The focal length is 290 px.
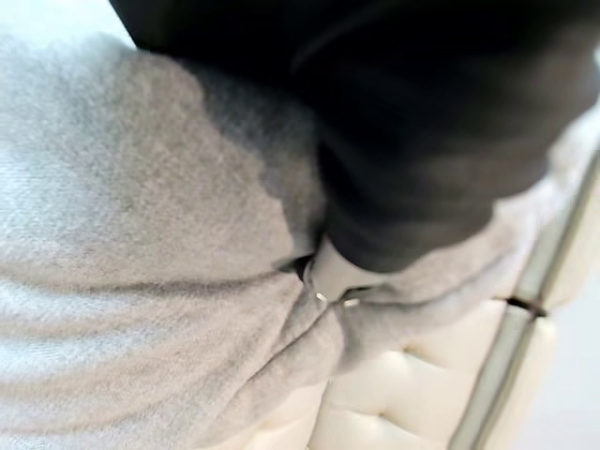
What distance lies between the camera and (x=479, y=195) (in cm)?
6.0

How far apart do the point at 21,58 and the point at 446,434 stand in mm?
1092

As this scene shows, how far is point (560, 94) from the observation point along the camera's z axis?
0.148 feet

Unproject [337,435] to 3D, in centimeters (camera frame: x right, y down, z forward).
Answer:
(9.9, 58.4, 88.8)

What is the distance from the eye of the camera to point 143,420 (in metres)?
0.101

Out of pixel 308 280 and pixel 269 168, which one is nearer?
pixel 269 168

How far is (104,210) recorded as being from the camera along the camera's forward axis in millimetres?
78

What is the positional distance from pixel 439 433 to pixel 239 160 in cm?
104.0

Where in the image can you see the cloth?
(142,254)

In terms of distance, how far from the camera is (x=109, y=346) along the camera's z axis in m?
0.088

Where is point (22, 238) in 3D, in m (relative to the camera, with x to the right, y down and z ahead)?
(-0.071, -0.001, 0.074)

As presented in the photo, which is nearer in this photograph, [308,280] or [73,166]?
[73,166]

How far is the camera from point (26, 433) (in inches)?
3.48

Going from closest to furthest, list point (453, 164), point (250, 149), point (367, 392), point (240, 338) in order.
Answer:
1. point (453, 164)
2. point (250, 149)
3. point (240, 338)
4. point (367, 392)

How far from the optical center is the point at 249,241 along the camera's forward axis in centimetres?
9.1

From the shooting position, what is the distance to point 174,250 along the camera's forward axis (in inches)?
3.37

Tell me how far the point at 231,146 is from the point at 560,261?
2.909 ft

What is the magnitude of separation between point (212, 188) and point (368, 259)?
49mm
